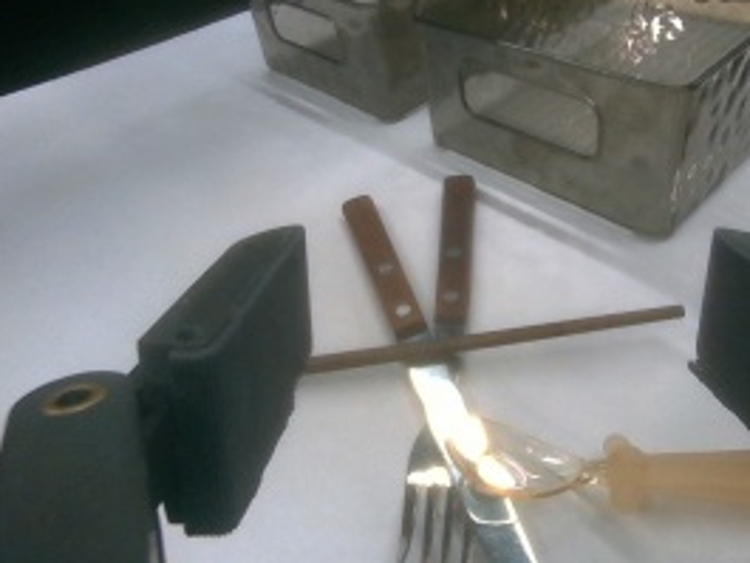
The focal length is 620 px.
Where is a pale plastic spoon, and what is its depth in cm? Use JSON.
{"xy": [513, 468], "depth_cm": 19.9}
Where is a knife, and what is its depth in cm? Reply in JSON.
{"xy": [496, 527], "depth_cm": 18.5}
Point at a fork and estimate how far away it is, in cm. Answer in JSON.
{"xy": [434, 521], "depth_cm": 18.5}
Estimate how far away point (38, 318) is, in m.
0.279
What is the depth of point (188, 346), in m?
0.067
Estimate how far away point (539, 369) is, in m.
0.230
